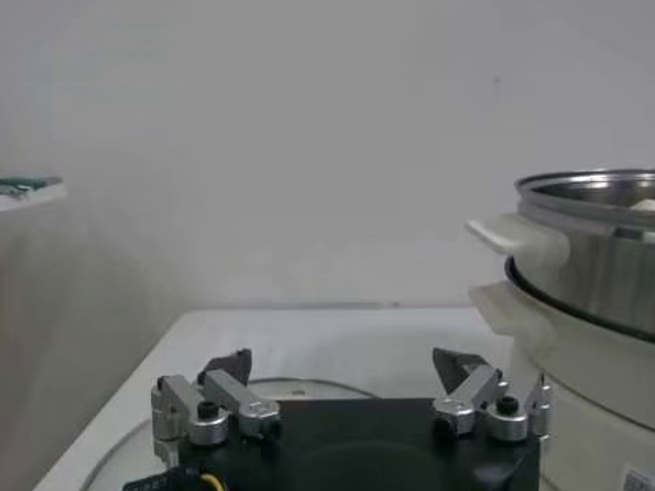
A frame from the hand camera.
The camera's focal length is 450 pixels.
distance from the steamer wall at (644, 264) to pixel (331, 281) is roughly 486 mm
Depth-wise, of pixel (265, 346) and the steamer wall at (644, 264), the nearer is the steamer wall at (644, 264).
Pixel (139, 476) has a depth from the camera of 367 mm.
